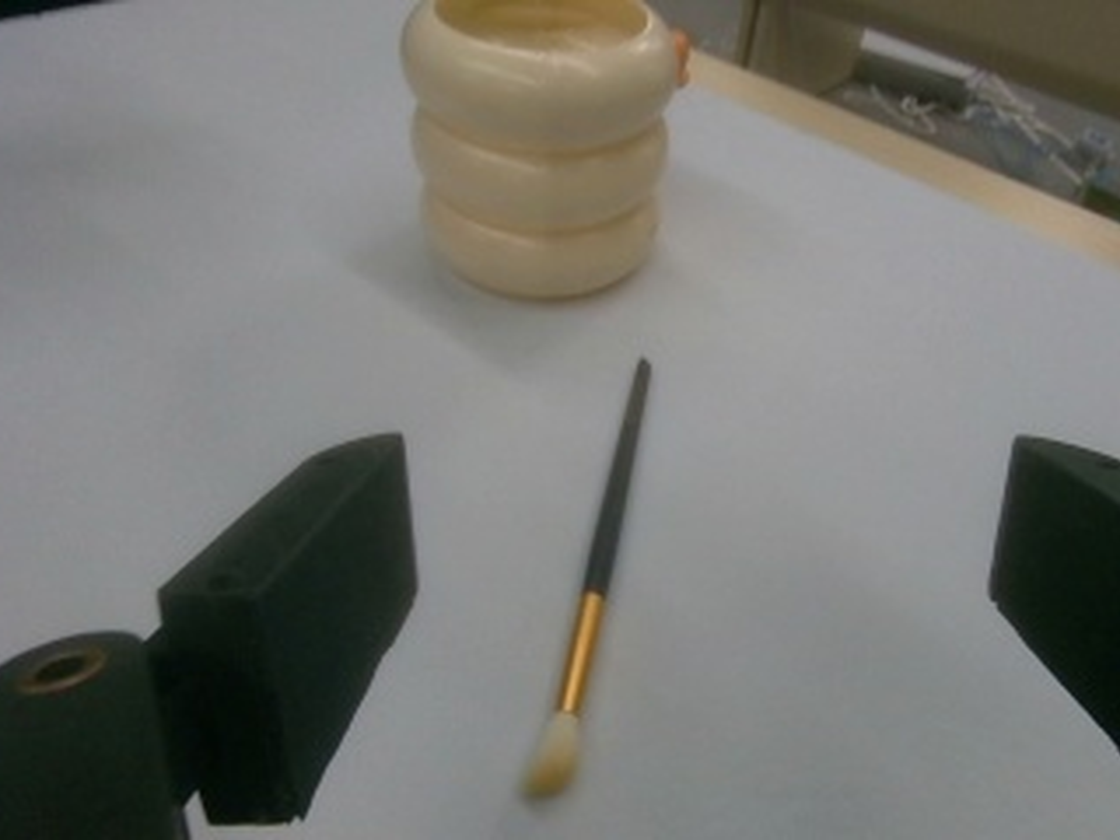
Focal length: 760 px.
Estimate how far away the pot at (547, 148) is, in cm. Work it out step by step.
True size ≈ 9.7 cm
Edges: (414, 150), (666, 150)
Size in pixels = 666 − 414 = 252 px
Depth = focal length × true size ÷ size in pixels = 760 × 9.7 ÷ 252 = 29.3 cm
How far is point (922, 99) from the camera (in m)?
2.357
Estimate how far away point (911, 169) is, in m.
0.477
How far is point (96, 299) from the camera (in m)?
0.294
